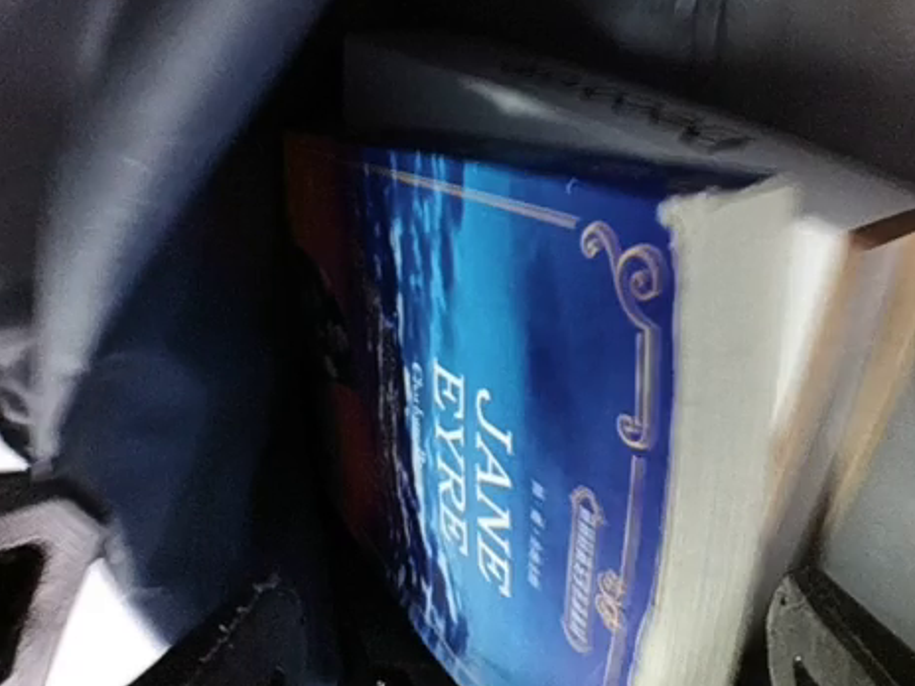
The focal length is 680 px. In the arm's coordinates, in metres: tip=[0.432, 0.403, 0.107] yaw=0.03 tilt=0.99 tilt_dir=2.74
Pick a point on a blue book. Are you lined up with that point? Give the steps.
Blue book: at (499, 483)
Going straight down, the gripper lands at: (643, 569)
Error right in the image ~ -0.044 m
Error up in the image ~ 0.001 m
Image right, in the arm's axes = (cos(yaw), sin(yaw)) = (cos(0.03), sin(0.03)) = (1.000, 0.030)
Image up, in the arm's axes = (-sin(yaw), cos(yaw)) = (-0.030, 1.000)
Move = error right * image right + error up * image up = -0.044 * (1.000, 0.030) + 0.001 * (-0.030, 1.000) = (-0.044, 0.000) m
New position = tip + move = (0.432, 0.403) + (-0.044, 0.000) = (0.388, 0.403) m
Length of the move = sqrt((-0.044)**2 + 0.000**2) = 0.044 m
Lined up (within 0.02 m)? 0.044 >= 0.02, so no
